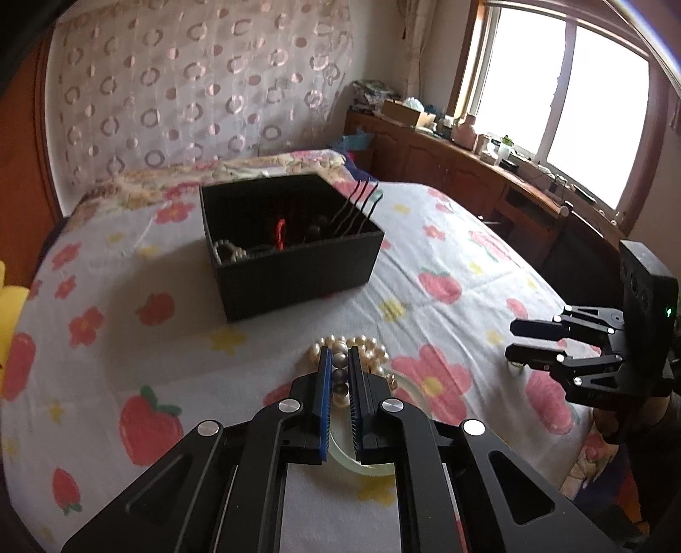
Question: So how far is the surface at (536, 351) from the surface at (159, 280)? Report lengths in mm.
Answer: Somewhere around 329 mm.

Question: Please compute the straight-line distance between the surface at (455, 437) and the surface at (477, 298). Report lengths in mm.
Answer: Around 218 mm, point to point.

Question: The surface at (463, 236): how much farther than the surface at (536, 351)? Report lengths in mm.
Answer: Estimated 187 mm.

Question: Can you tell how far the surface at (259, 255) is from the camera? Report lengths in mm.
Answer: About 153 mm.

Question: Quick one: depth of the surface at (508, 177)? Report lengths in mm.
Answer: It's 1045 mm away.

Question: Tell me: the surface at (477, 298) or the surface at (159, 280), which is nearer the camera?
Answer: That would be the surface at (159, 280).

Question: Range to the surface at (455, 437)? Report lengths in mm.
Answer: Roughly 68 mm.

